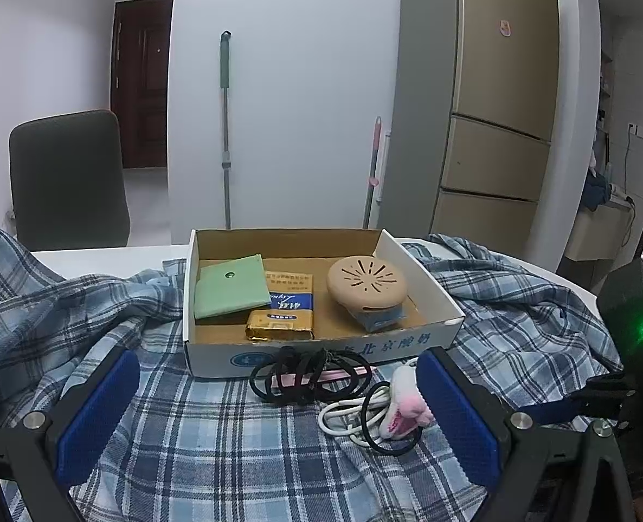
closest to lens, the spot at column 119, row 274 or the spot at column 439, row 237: The spot at column 119, row 274.
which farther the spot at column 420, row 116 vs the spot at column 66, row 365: The spot at column 420, row 116.
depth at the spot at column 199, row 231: 36 centimetres.
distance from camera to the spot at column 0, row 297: 16 centimetres.
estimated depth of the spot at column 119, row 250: 39 centimetres.
